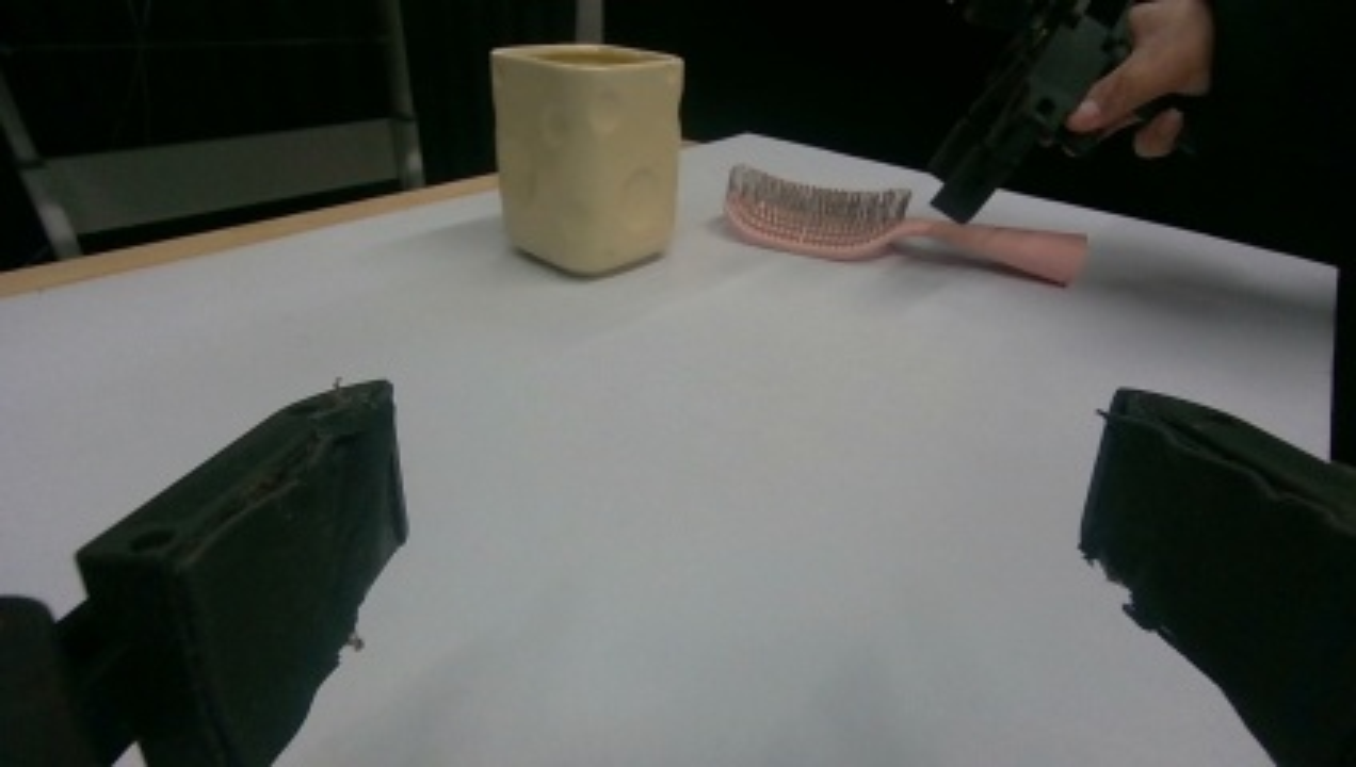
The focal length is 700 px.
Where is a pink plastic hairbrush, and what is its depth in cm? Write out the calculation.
Position in the image: (820, 222)
Opposite edges: (728, 204), (1086, 254)
Apparent span = √((1086 - 728)² + (254 - 204)²) = 361 px
True span ≈ 22.1 cm
Distance from the camera = focal length · true span / apparent span = 700 · 22.1 / 361 = 42.9 cm
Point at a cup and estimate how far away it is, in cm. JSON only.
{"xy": [586, 97], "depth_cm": 33.2}
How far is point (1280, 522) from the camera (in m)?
0.064
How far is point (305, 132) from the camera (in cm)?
160.9
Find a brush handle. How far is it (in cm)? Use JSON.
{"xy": [1047, 254], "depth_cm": 41.8}
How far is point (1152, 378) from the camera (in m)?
0.329
